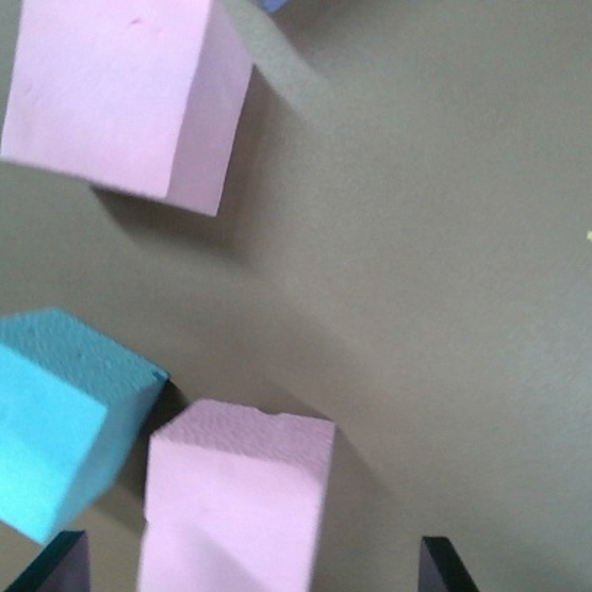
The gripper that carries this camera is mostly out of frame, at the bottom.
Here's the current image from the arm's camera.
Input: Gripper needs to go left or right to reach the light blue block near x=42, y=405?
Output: Left
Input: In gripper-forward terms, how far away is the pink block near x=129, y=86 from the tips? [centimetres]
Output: 2.0cm
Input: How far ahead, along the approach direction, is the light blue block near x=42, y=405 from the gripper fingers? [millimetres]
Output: 33mm
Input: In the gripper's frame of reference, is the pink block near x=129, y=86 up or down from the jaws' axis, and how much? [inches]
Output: Up 5.6in
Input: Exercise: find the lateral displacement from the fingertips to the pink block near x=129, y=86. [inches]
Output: Left 1.5in
